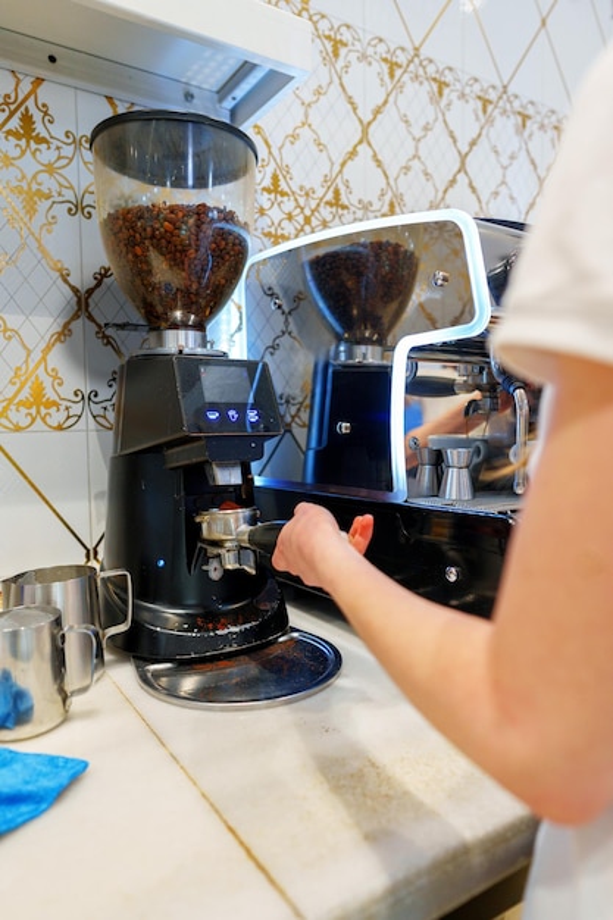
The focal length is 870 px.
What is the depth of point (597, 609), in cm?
44.8
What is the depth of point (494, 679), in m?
0.47
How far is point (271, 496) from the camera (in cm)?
109.2
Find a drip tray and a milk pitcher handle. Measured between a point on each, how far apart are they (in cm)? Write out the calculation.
Drip tray: pixel (246, 675), depth ≈ 84.1 cm
Milk pitcher handle: pixel (128, 601), depth ≈ 87.0 cm
Offset in the image plane ≈ 13.7 cm
Depth offset = 87.0 − 84.1 = 2.9 cm
Distance = √(offset in the image plane² + depth offset²) = √(13.7² + 2.9²) = 14.0 cm
